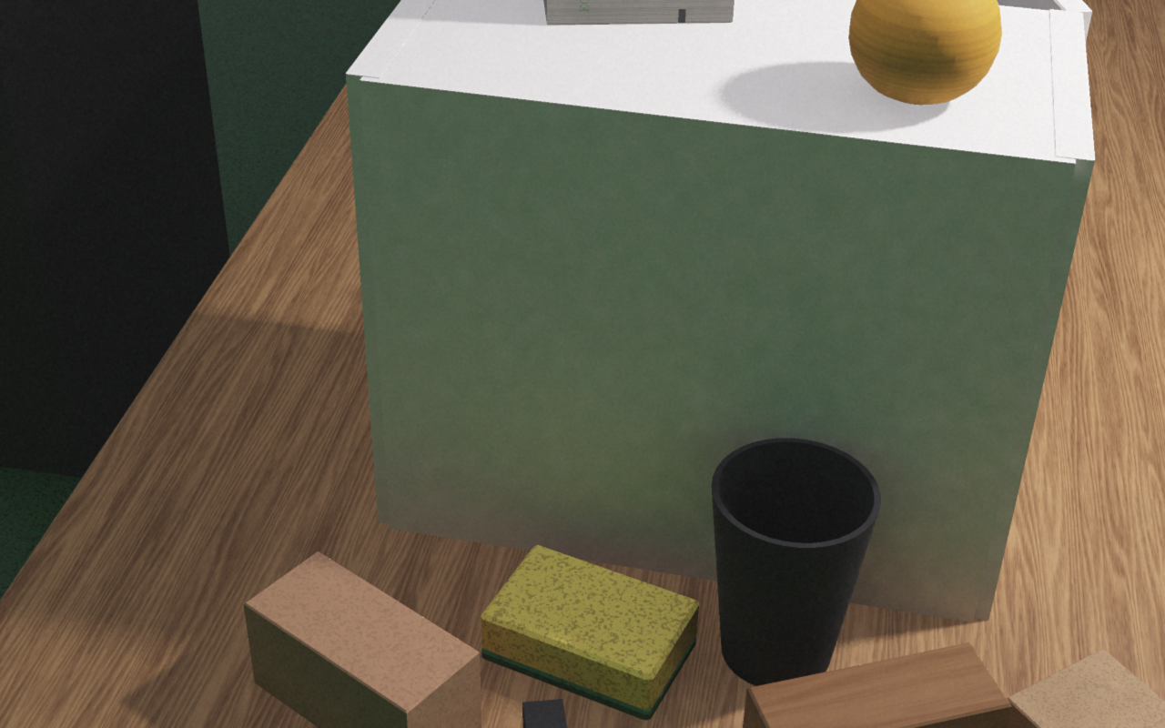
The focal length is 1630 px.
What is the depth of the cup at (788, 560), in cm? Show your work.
Real size ≈ 6.7 cm
Edge pixels: (717, 565), (864, 556)
Size in the image = √((864 - 717)² + (565 - 556)²) = 147 px
Depth = focal length × real size / size in the image = 1630 × 6.7 / 147 = 74.3 cm
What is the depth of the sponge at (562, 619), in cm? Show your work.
Real size ≈ 9.5 cm
Edge pixels: (497, 594), (682, 665)
Size in the image = √((682 - 497)² + (665 - 594)²) = 198 px
Depth = focal length × real size / size in the image = 1630 × 9.5 / 198 = 78.2 cm
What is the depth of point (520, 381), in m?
0.793
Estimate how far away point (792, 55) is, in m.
0.744
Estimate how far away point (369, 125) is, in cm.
72.7
